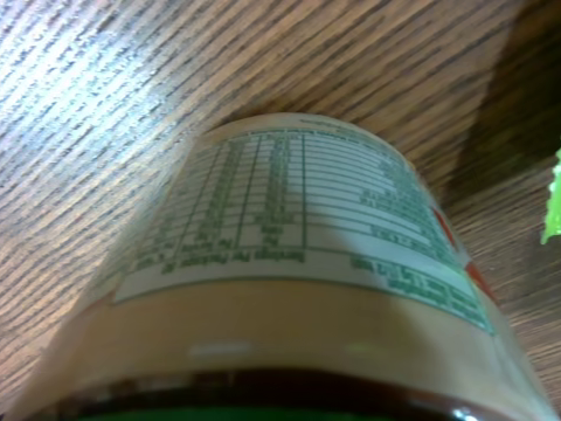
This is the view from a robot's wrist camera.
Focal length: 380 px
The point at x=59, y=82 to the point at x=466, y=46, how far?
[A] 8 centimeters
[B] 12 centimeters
[A]
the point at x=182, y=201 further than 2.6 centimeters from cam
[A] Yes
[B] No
[A]
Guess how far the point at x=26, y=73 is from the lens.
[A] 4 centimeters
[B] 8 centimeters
[B]
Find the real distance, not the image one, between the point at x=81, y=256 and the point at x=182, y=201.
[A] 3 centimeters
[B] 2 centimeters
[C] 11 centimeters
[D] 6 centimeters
[D]
